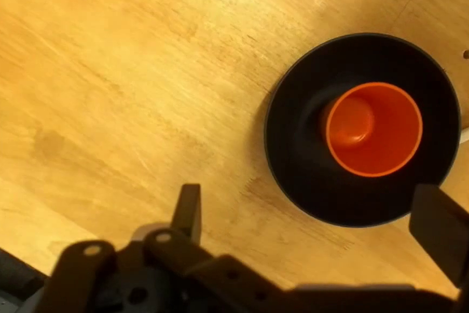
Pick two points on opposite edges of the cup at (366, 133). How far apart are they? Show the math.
Physical size ~ 9.5 cm
Edges: (331, 153), (417, 106)
Size in the image = sqrt((417 - 331)**2 + (153 - 106)**2) = 98 px
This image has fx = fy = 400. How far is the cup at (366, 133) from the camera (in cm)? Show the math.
Distance = focal length * physical size / size in the image = 400 * 9.5 / 98 = 38.8 cm
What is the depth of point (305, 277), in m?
0.438
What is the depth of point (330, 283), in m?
0.440
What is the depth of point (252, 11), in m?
0.388
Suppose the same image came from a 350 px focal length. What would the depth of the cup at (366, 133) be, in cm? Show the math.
Distance = focal length * physical size / size in the image = 350 * 9.5 / 98 = 33.9 cm
